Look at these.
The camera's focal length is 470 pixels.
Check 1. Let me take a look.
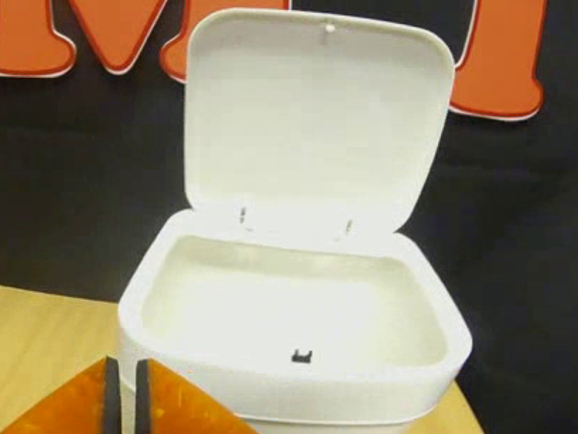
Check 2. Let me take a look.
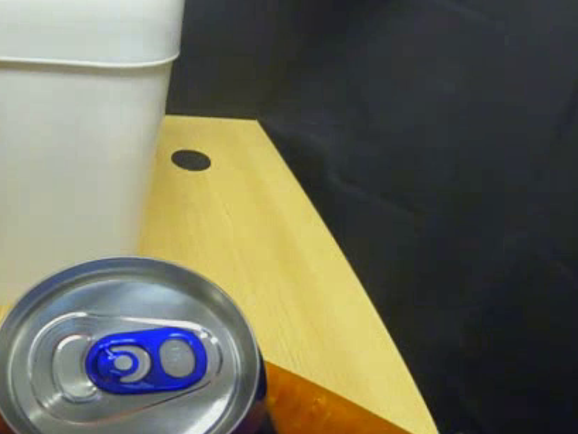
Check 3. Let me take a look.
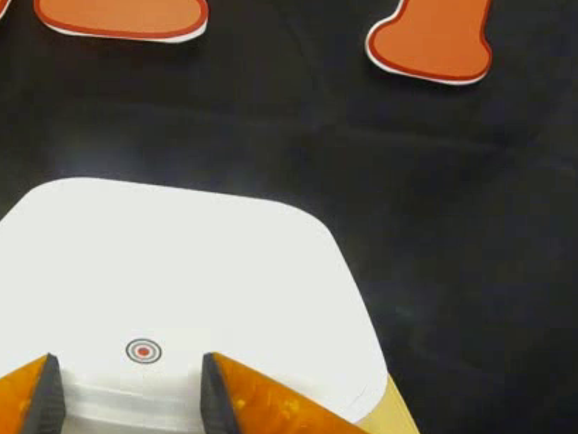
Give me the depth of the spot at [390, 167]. 49.4 cm
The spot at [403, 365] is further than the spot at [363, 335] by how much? 47.7 cm
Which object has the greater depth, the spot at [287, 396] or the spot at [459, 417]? the spot at [459, 417]
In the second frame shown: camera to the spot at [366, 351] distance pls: 38.5 cm
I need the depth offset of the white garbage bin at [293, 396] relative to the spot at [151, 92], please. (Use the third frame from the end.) -20.5 cm
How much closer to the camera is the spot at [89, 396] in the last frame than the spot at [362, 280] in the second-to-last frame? 67.4 cm
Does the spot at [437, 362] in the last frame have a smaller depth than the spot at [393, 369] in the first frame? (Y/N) N
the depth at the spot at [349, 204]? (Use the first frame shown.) 37.8 cm
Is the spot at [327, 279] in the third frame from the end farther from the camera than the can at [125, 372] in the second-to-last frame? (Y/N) Y
